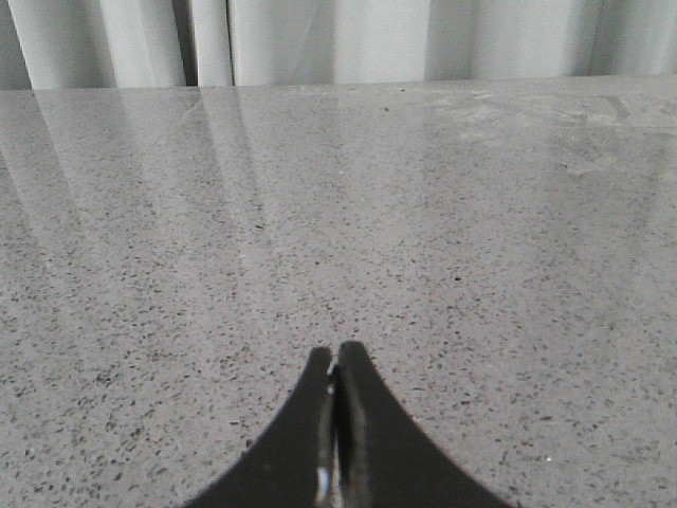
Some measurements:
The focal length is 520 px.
Let me check the distance from the point at (565, 487) to the point at (406, 56).
A. 12.3 inches
B. 21.1 inches
Answer: B
Which is at a greater distance from the camera, the point at (565, 487) or the point at (406, 56)?
A. the point at (565, 487)
B. the point at (406, 56)
Answer: B
Is the point at (443, 373) further away from the camera than the point at (217, 304)?
A. Yes
B. No
Answer: B
